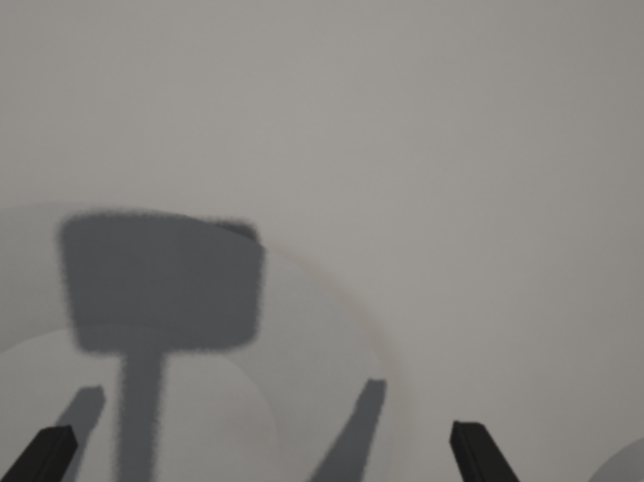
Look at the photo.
Q: If I'm looking through this camera, how far away is the surface at <622, 388>?
A: 23.3 cm
Q: For this photo, is the surface at <552, 188> or the surface at <330, 51> closer to the camera?
A: the surface at <330, 51>
Q: Need depth of the surface at <613, 321> from the camera.
A: 21.6 cm
Q: Estimate, in the real 3D scene, the distance from the surface at <622, 388> to the surface at <552, 188>.
A: 12.2 cm
Q: I need to know: is the surface at <491, 68> over 10 cm from the camera? Yes or no?
A: yes
Q: Would the surface at <329, 304> be more than 40 cm from the camera in this shot? Yes or no?
A: no
Q: From this vantage point, how far off is the surface at <572, 443>?
A: 24.1 cm
Q: Estimate, in the real 3D scene, the distance from the surface at <330, 51> to the surface at <329, 304>.
A: 8.6 cm
